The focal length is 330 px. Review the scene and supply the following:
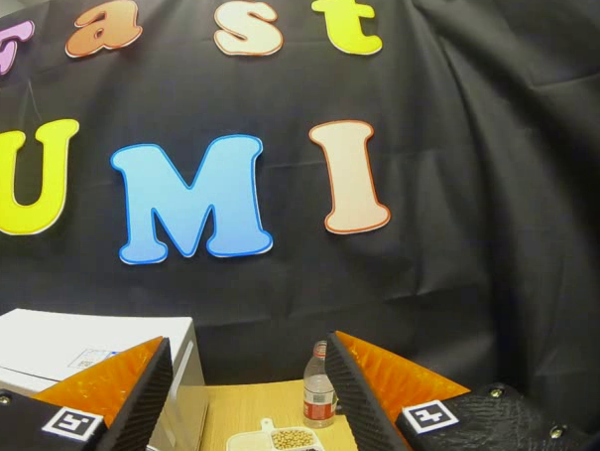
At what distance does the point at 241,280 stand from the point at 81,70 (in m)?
0.726

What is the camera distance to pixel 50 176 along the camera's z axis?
55.6cm

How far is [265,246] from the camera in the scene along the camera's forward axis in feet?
2.327

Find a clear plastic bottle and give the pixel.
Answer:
(317, 397)

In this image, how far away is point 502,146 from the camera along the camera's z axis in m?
0.643

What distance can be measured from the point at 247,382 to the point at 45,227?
0.646 metres

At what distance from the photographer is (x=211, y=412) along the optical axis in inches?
20.50

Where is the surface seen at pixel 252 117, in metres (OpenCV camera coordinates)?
(-0.104, -0.283, 0.689)

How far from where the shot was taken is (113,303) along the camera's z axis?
0.629 metres

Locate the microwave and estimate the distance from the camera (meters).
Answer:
(69, 350), 0.342 meters

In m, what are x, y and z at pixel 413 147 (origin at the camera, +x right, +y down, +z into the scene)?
(0.302, -0.221, 0.767)

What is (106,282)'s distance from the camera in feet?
2.043

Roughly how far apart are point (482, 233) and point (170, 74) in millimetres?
909

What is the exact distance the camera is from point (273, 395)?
592 mm

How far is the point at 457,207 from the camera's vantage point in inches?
29.67

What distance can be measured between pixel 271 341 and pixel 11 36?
1.250 meters
